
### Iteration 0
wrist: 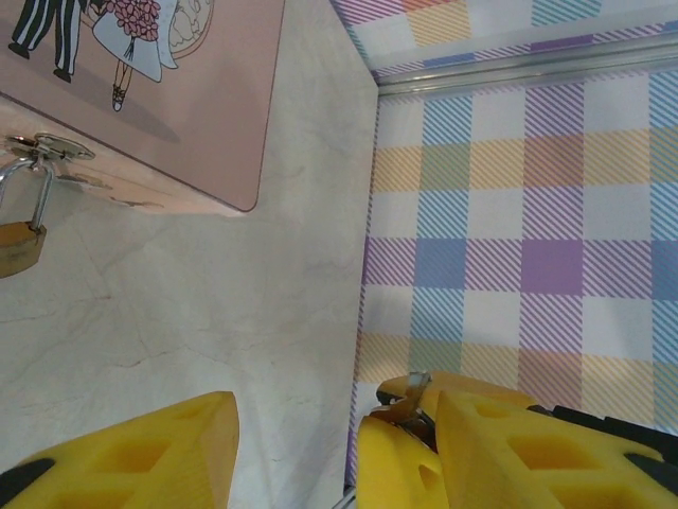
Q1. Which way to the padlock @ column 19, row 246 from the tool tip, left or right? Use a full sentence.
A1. To bring the tool in line with the padlock @ column 19, row 246, nudge it left.

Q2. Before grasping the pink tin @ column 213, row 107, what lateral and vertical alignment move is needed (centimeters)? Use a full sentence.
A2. Lining up the fingers on the pink tin @ column 213, row 107 means moving them 6.7cm to the left and 4.5cm up.


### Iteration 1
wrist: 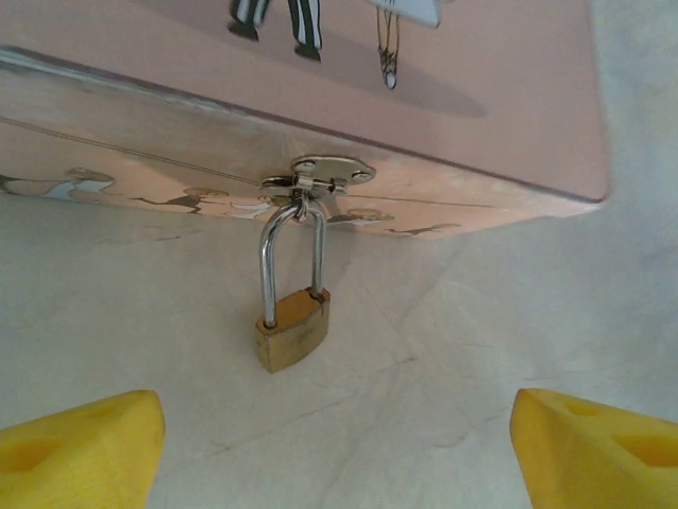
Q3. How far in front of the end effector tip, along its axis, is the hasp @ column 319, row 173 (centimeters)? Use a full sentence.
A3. To be level with the hasp @ column 319, row 173, the gripper must still advance 3.3cm.

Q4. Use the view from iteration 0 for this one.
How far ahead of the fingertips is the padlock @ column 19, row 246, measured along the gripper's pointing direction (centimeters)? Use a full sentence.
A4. The padlock @ column 19, row 246 lies ahead of the gripper tips, along the gripper axis, by 11.2cm.

